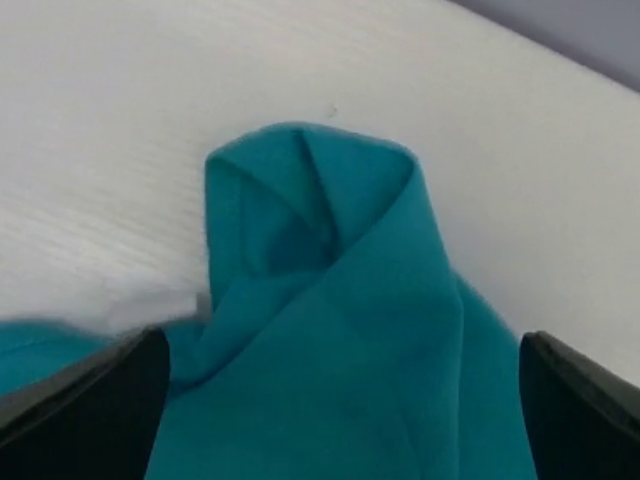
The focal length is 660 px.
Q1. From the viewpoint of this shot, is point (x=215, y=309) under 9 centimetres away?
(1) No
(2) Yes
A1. 1

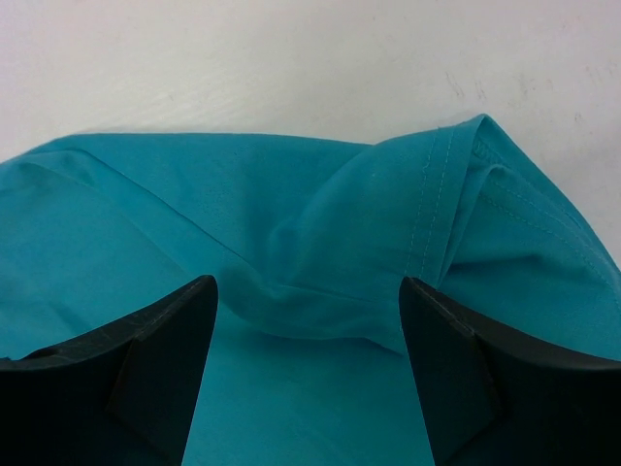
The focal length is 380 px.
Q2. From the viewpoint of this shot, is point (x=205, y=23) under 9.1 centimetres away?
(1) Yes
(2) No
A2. 2

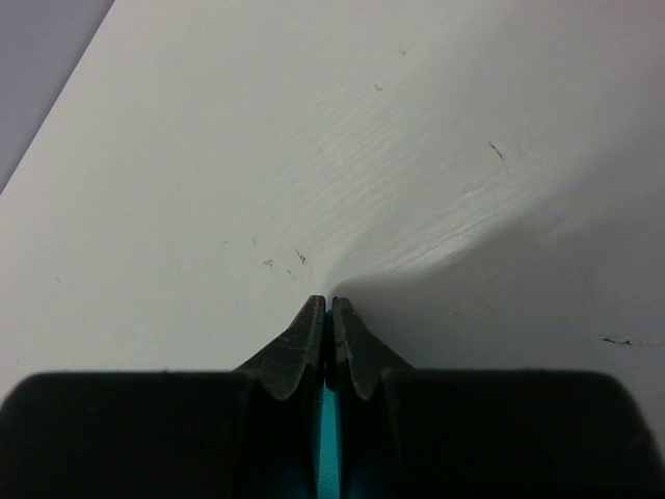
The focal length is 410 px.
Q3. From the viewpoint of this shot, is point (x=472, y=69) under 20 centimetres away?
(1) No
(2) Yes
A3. 2

